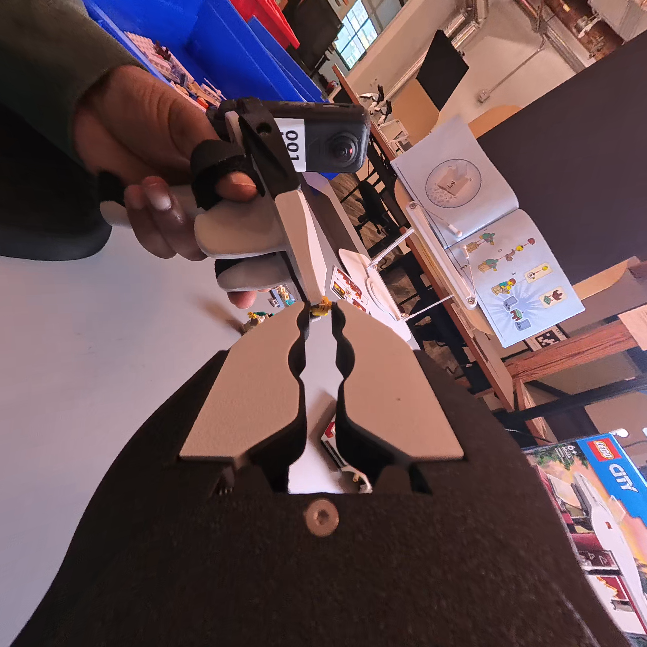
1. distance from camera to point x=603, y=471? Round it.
18 in
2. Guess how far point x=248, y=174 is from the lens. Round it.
5 in
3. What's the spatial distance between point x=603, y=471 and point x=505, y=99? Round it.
197 in
